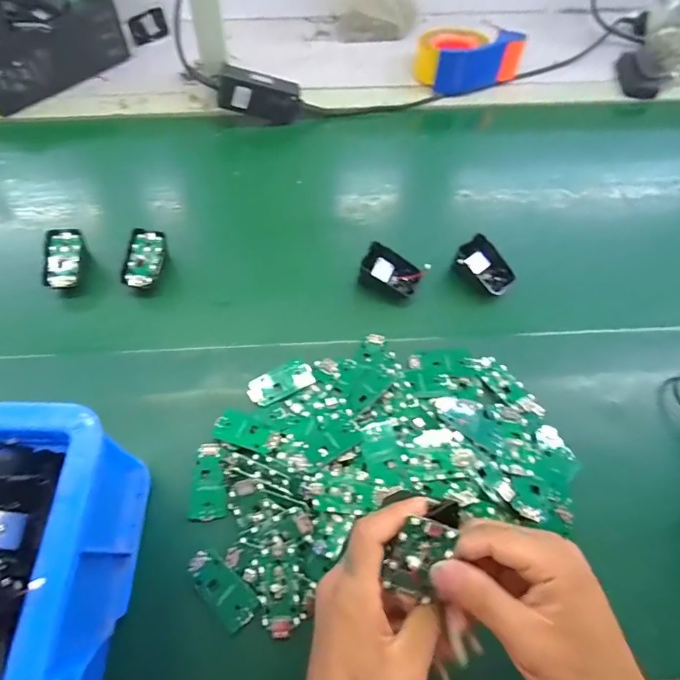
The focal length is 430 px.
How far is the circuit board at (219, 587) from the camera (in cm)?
34.7
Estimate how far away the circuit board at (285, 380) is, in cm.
42.7
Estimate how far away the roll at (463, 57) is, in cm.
67.2
